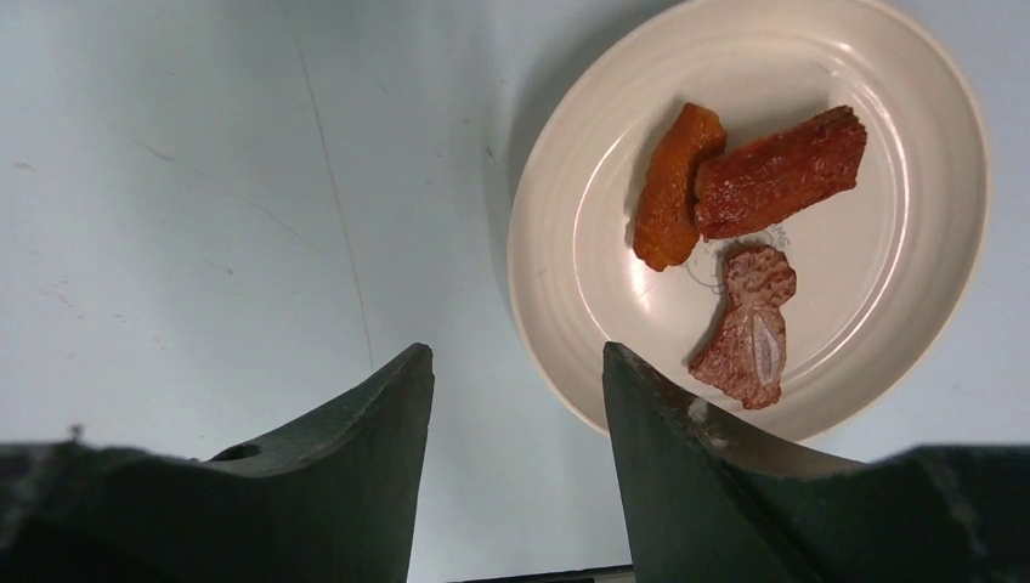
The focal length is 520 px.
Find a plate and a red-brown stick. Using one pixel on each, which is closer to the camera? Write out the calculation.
Plate: at (875, 243), depth ≈ 23.7 cm
Red-brown stick: at (782, 170), depth ≈ 19.7 cm
Depths: 19.7 < 23.7
Closer: red-brown stick
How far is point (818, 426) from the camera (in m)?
0.247
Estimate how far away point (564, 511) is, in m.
0.284
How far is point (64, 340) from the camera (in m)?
0.234
